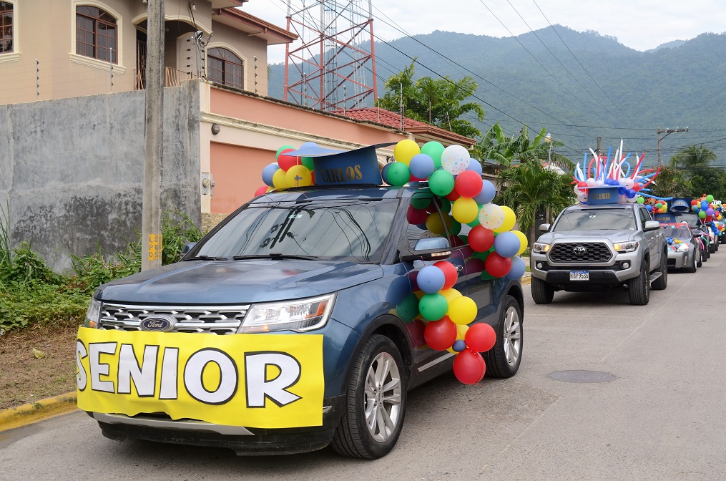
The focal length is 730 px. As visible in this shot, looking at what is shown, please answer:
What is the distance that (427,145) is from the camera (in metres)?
6.41

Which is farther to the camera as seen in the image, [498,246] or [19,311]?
[19,311]

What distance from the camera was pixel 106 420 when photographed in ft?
14.5

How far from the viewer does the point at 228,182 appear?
16672 millimetres

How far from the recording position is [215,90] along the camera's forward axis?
16.2 meters

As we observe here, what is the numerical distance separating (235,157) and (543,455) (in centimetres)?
1318

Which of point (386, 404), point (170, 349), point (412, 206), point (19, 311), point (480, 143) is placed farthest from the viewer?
point (480, 143)

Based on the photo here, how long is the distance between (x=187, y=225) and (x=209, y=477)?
11629 mm

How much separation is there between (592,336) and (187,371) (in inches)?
276

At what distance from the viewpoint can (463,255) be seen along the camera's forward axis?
20.8ft

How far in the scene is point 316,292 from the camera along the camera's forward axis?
435 cm

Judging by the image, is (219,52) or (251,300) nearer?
(251,300)

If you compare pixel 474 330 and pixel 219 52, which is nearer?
pixel 474 330

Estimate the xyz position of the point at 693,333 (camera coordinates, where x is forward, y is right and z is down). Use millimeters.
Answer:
(9938, 4504, 1272)

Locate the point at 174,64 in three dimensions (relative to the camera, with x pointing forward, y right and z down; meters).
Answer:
(24.88, -6.44, -5.99)

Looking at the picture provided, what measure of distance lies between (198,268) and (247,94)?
504 inches

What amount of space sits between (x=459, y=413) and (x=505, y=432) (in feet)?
2.03

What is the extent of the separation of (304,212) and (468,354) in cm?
174

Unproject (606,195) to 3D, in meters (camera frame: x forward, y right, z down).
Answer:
(16.00, 5.34, -1.00)

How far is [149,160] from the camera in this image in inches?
392

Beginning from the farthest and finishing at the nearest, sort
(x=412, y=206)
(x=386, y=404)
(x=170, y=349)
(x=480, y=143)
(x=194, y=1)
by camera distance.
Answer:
(x=480, y=143) > (x=194, y=1) > (x=412, y=206) > (x=386, y=404) > (x=170, y=349)

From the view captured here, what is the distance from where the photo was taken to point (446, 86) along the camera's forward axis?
46.2m

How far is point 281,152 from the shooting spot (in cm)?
688
